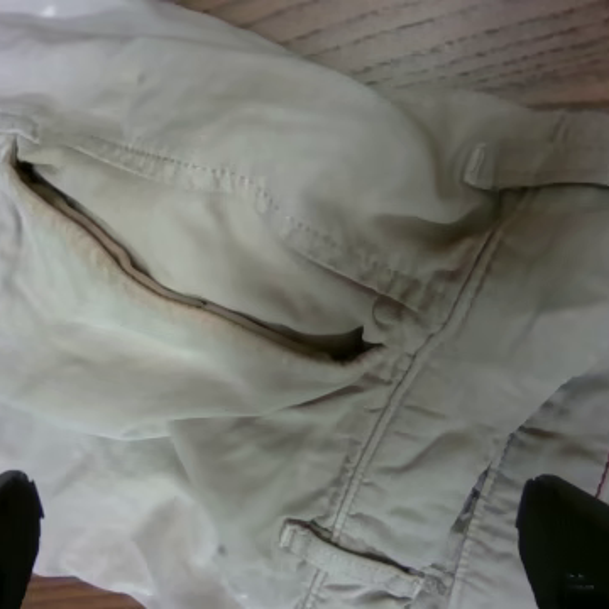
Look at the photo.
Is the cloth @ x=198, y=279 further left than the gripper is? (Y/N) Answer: Y
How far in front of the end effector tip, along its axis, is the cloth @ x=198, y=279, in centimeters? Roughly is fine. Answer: 13
